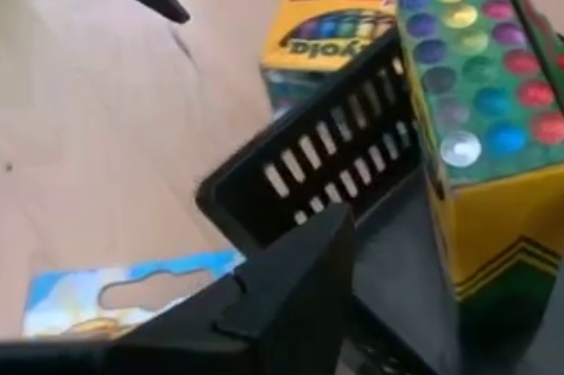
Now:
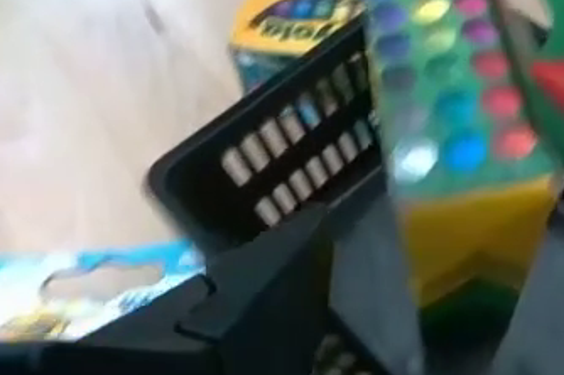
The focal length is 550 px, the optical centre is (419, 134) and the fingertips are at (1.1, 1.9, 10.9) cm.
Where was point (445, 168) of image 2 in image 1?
[489, 156]
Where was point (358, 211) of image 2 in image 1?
[385, 220]
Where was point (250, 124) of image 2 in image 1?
[290, 138]
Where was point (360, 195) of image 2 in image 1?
[388, 205]
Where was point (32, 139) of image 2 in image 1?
[71, 160]
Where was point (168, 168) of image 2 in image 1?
[218, 181]
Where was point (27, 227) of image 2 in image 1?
[72, 243]
